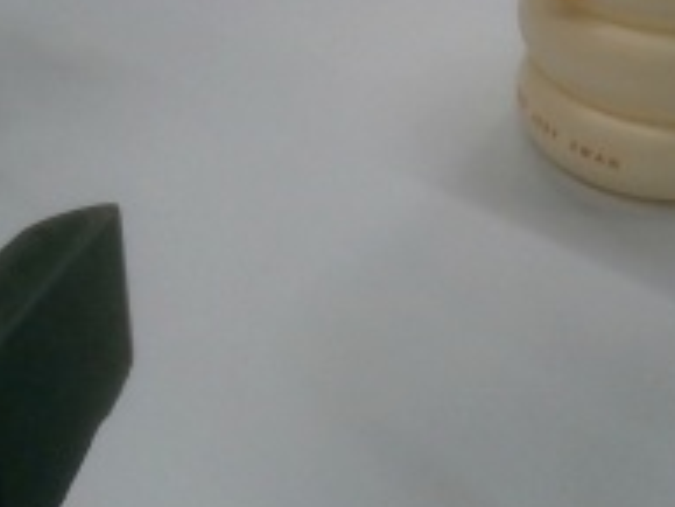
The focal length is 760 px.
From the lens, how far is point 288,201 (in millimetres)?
284

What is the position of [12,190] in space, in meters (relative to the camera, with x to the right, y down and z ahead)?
(-0.133, -0.026, 0.310)

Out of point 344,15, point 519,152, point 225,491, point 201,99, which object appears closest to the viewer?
point 225,491

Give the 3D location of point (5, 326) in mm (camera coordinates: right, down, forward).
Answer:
(-29, 6, 68)

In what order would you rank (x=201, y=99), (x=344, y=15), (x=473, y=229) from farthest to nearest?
(x=344, y=15)
(x=201, y=99)
(x=473, y=229)

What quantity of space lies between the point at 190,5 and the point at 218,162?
0.142 metres

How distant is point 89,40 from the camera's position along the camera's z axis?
390mm

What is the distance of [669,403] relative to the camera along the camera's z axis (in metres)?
0.206

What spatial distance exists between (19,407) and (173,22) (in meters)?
0.354

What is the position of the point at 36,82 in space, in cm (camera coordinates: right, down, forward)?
(-14.8, -8.4, 36.8)

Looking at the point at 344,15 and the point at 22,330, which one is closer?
the point at 22,330

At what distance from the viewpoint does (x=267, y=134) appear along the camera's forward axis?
0.314 m

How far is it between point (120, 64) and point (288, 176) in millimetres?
132

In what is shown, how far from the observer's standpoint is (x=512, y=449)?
0.667 ft

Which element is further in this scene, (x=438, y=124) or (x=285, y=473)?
(x=438, y=124)

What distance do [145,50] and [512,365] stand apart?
0.251 meters

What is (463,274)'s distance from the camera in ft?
0.811

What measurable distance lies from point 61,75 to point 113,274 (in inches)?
12.26

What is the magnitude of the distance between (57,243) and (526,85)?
0.213 m

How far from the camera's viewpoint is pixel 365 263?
256 mm

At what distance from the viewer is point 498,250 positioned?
252 mm

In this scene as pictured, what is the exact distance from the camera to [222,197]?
0.290 meters

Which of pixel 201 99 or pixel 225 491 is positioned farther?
pixel 201 99
